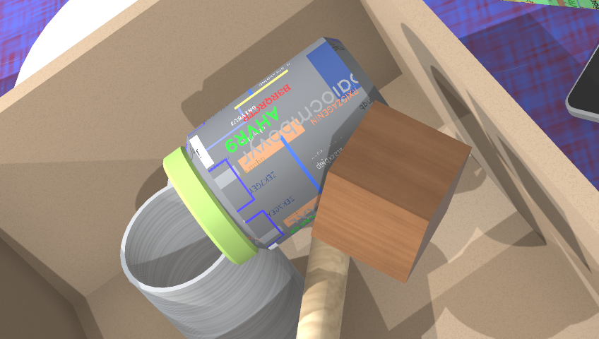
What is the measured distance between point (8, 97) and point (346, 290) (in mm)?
236

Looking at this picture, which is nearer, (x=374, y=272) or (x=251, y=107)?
(x=251, y=107)

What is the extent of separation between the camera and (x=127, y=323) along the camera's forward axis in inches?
35.78

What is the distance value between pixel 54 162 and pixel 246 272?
0.157m

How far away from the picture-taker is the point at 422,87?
87.5cm

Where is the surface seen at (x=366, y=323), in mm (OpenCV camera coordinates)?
(41, 93, 827)

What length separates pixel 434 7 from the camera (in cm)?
96.4

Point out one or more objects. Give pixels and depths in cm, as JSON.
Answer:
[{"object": "jar", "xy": [272, 150], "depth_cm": 70.4}, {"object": "mug", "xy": [217, 292], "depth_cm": 77.7}]

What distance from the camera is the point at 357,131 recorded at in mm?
659

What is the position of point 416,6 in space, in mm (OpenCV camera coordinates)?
(61, -86, 722)

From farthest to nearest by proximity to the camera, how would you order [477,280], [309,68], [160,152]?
[160,152], [477,280], [309,68]

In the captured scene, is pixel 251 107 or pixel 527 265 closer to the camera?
pixel 251 107

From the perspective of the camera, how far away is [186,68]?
33.75 inches

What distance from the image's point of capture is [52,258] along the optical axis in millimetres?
907

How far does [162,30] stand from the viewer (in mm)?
832

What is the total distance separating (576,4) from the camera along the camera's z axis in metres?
0.905

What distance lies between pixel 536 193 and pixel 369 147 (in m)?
0.097

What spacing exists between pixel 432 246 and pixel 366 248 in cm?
17.8
